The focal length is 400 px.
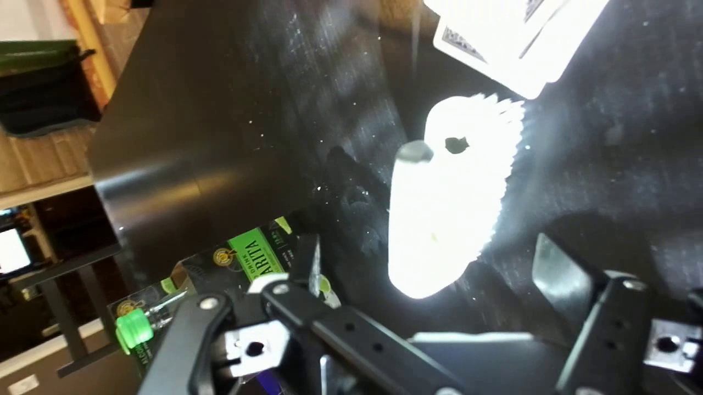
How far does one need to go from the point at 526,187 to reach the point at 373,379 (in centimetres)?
16.3

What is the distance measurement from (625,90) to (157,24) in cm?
50.2

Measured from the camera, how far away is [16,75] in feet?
7.023

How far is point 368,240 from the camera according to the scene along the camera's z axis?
321 millimetres

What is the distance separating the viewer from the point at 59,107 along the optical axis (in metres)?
2.248

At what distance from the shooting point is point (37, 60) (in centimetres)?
217.8

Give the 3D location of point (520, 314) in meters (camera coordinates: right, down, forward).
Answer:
(0.100, 0.069, 0.243)

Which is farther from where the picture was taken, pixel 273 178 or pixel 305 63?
pixel 273 178

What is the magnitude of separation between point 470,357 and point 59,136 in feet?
9.655

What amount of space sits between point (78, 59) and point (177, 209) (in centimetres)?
217.0

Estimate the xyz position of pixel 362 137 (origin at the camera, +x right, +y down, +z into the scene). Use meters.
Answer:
(0.006, -0.044, 0.285)

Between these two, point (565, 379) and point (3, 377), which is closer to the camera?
point (565, 379)

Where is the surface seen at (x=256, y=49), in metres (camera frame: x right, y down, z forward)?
(-0.084, -0.129, 0.344)

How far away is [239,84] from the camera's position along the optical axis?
0.388 metres

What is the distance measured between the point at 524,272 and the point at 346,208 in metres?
0.147

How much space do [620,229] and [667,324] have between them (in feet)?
0.274

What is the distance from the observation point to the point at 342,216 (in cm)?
33.7

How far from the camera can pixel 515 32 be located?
18.2cm

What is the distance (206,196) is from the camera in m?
0.565

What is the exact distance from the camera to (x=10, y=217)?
3.665 m

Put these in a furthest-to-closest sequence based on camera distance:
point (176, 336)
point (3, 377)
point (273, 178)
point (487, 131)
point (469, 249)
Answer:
point (3, 377), point (273, 178), point (469, 249), point (487, 131), point (176, 336)

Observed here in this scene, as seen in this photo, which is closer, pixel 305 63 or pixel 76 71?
pixel 305 63

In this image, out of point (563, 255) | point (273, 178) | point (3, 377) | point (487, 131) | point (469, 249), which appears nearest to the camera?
point (563, 255)
